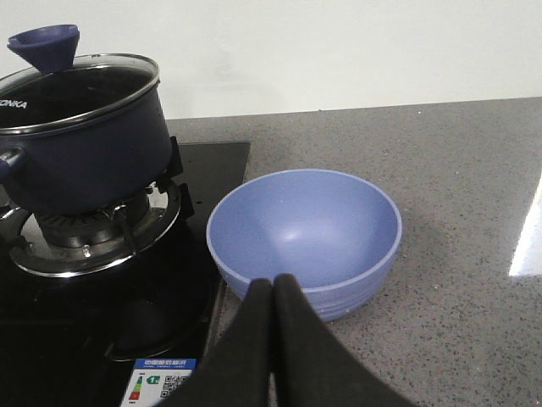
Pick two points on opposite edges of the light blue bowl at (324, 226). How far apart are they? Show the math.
True size ~ 14.7 cm
Edges: (210, 214), (392, 261)
Apparent size = sqrt((392 - 210)**2 + (261 - 214)**2) = 188 px
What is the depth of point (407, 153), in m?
0.54
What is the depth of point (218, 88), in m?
0.66
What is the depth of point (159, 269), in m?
0.40
